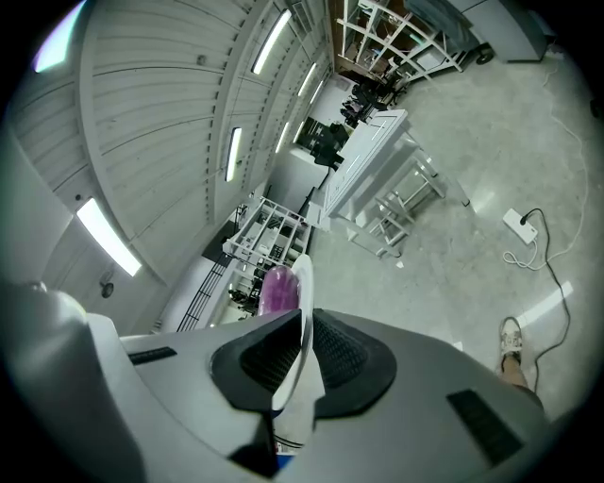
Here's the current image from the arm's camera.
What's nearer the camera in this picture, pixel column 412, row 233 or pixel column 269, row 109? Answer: It's pixel column 412, row 233.
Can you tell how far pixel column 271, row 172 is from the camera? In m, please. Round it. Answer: Maybe 4.7 meters.
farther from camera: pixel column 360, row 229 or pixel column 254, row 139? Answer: My answer is pixel column 254, row 139.
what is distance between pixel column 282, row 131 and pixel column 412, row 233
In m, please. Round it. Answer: Around 5.0 meters.
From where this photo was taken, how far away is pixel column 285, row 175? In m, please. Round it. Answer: Its depth is about 4.7 meters.
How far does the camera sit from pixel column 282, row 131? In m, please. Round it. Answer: I'd estimate 4.0 meters.
